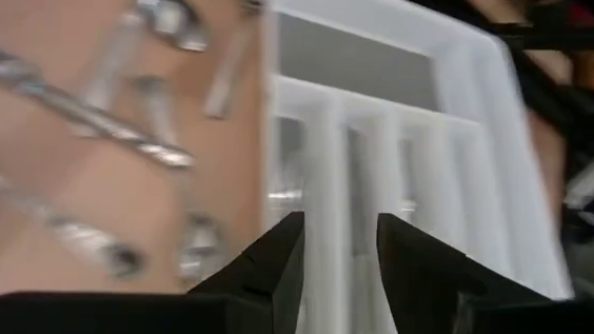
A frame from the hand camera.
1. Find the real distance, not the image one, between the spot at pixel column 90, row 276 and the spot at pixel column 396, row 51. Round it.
Approximately 37 centimetres.
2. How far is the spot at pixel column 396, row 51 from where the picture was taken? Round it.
Approximately 40 centimetres.
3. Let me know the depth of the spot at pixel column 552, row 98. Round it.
Approximately 49 centimetres.
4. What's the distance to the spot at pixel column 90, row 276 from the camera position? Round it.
Approximately 21 centimetres.
